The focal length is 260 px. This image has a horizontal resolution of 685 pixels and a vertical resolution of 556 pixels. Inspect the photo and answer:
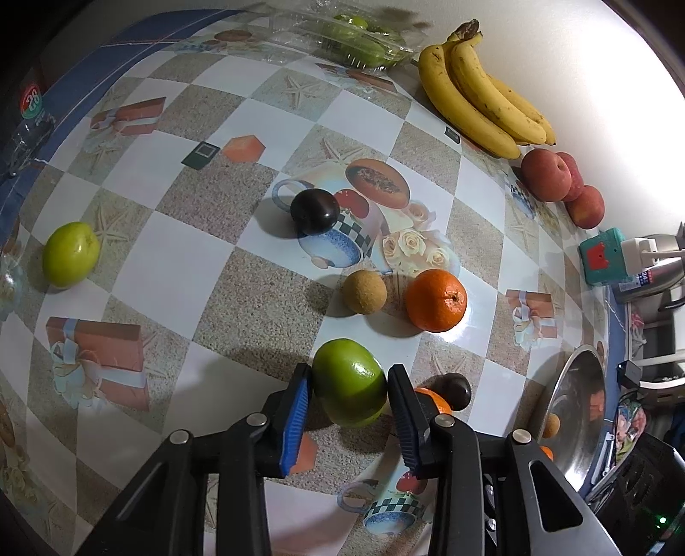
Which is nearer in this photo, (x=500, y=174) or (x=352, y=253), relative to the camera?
(x=352, y=253)

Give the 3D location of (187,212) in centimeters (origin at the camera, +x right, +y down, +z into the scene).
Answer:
(-10.1, -5.6, 13.8)

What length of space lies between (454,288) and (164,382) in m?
0.18

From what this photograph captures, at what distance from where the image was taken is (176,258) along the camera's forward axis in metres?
0.13

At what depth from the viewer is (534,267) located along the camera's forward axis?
0.756 ft

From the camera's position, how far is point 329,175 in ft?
0.57

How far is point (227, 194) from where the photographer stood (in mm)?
148

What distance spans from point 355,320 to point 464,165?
194 mm

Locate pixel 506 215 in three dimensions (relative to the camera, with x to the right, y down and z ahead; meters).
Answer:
(0.167, -0.090, 0.227)

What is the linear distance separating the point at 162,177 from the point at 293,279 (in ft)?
0.40

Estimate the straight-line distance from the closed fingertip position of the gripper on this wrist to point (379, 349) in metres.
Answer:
0.04

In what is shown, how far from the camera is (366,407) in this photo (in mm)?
110

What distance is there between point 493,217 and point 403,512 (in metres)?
0.27

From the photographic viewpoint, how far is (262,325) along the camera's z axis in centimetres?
14.3

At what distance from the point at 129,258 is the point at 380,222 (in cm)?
17.2

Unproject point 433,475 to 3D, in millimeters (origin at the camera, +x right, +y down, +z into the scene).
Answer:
(27, 53, 64)

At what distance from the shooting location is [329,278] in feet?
0.53

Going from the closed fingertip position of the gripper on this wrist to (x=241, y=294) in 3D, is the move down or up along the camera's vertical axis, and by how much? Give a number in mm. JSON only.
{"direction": "up", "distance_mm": 39}

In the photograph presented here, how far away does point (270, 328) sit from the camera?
14.4cm

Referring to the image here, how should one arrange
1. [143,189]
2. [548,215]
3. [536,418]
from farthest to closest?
[548,215]
[536,418]
[143,189]

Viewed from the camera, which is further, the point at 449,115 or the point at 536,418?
the point at 449,115

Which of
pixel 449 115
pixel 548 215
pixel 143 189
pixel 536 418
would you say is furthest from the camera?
pixel 548 215

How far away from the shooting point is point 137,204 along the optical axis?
12.7 centimetres

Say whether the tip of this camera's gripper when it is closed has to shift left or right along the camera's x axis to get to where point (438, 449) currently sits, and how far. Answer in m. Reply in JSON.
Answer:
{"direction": "right", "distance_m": 0.029}

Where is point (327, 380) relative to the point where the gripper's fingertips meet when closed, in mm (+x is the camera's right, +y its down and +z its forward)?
(-8, 0, -18)

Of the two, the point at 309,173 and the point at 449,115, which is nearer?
the point at 309,173

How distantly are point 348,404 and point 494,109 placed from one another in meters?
0.32
